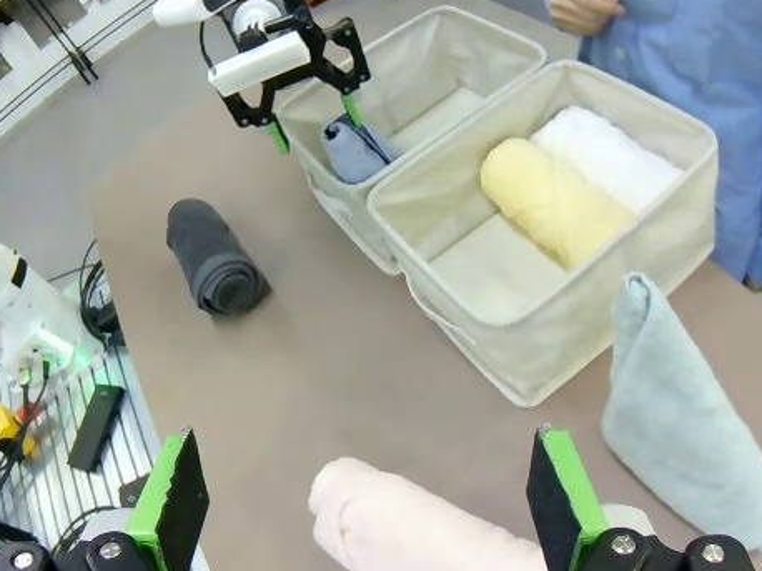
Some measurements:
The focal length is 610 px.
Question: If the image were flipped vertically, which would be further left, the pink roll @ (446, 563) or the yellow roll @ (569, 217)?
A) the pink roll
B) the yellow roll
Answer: A) the pink roll

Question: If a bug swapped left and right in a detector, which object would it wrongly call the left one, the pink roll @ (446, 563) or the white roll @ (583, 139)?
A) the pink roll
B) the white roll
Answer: B) the white roll

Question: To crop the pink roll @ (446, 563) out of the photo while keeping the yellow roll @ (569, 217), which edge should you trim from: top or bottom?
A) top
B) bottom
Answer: B) bottom

